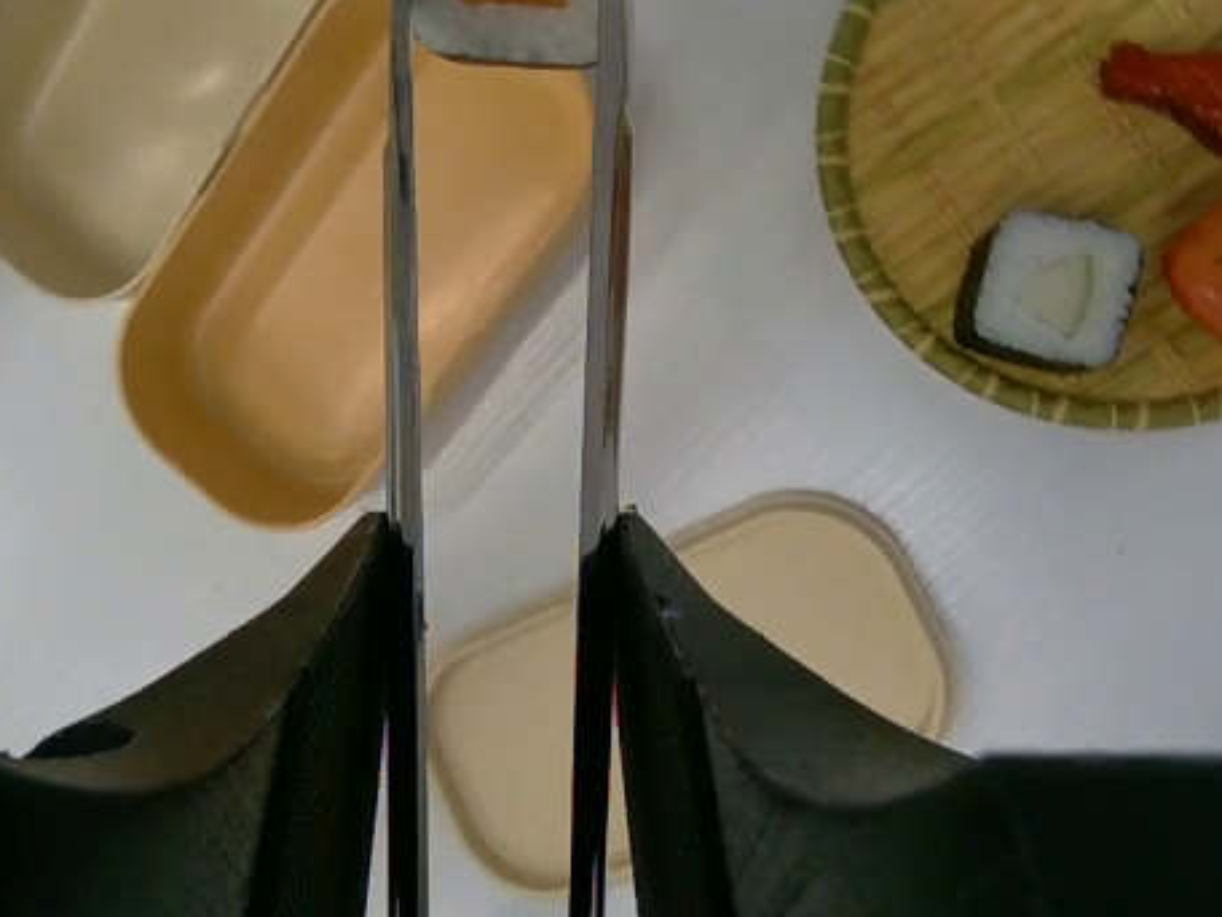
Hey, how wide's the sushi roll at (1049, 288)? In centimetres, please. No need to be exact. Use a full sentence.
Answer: The physical width of the sushi roll at (1049, 288) comes out to 4cm.
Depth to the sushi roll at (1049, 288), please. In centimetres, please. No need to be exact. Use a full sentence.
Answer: Seen from the camera, the sushi roll at (1049, 288) lies at a depth of 29cm.
